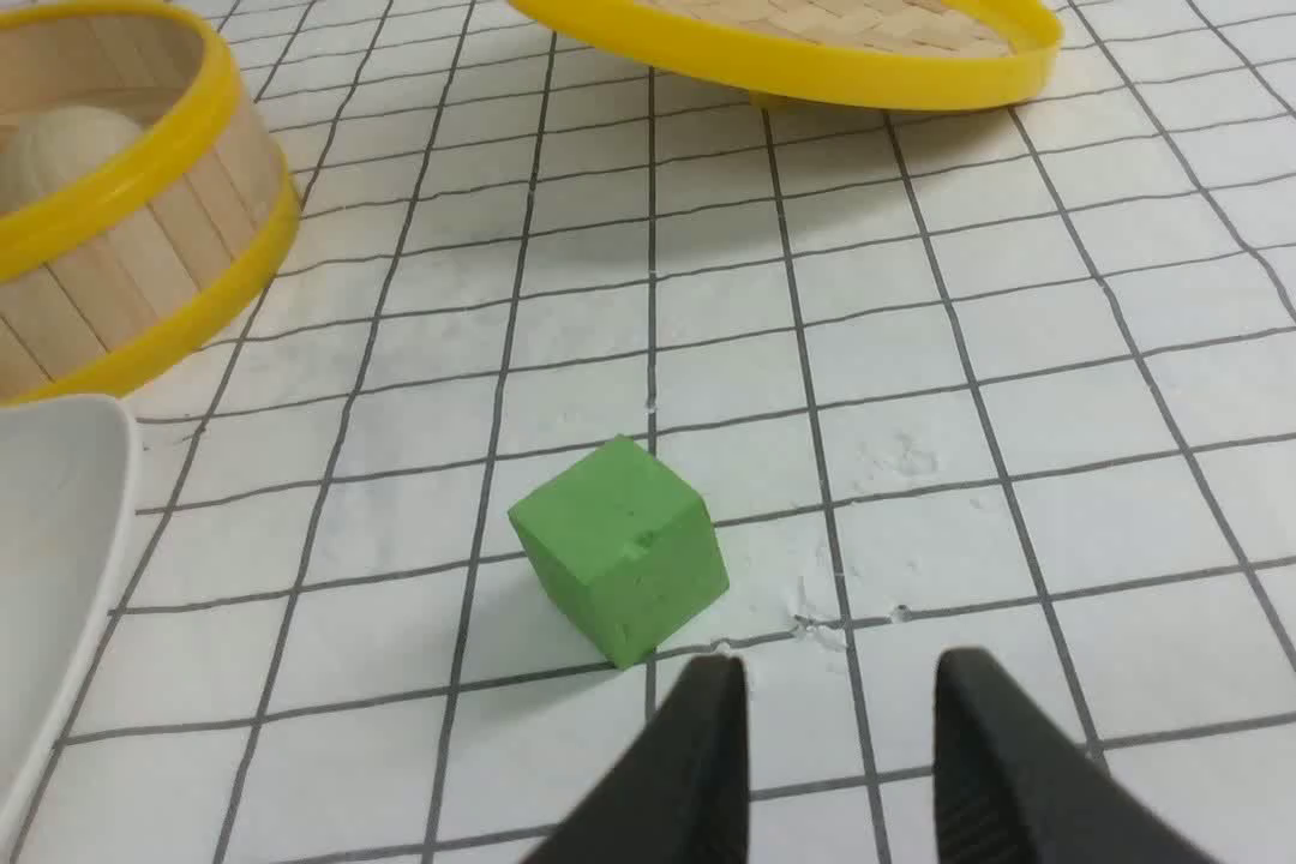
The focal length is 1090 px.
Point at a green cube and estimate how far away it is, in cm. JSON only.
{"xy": [618, 551], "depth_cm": 23.9}
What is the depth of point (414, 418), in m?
0.338
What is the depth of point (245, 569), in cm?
30.1
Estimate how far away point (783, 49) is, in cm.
33.3
